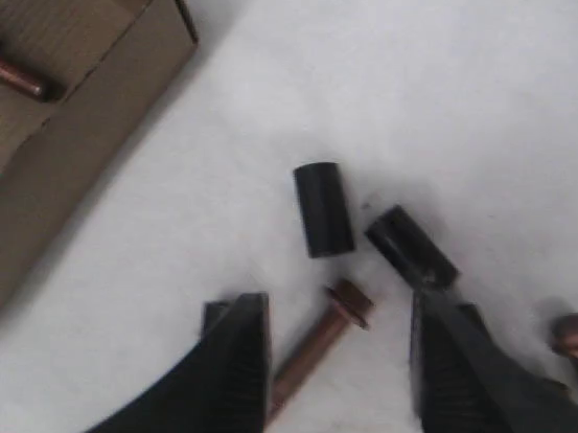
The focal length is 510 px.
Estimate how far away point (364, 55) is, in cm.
23.2
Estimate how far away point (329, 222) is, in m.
0.207
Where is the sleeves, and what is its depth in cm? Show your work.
Position in the image: (322, 210)
Endpoints: (314, 163), (333, 256)
Size in the image = √((333 - 314)² + (256 - 163)²) = 95 px
True size ≈ 3.8 cm
Depth = focal length · true size / size in the image = 510 · 3.8 / 95 = 20.4 cm
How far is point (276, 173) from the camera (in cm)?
21.6
